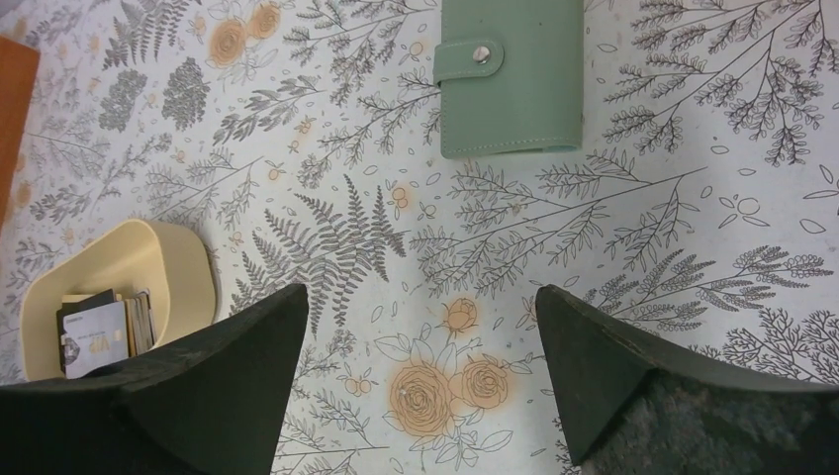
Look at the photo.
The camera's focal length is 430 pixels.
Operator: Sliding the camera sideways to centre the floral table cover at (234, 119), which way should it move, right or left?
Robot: left
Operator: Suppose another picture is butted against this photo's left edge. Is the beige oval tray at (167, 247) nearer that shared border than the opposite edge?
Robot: yes
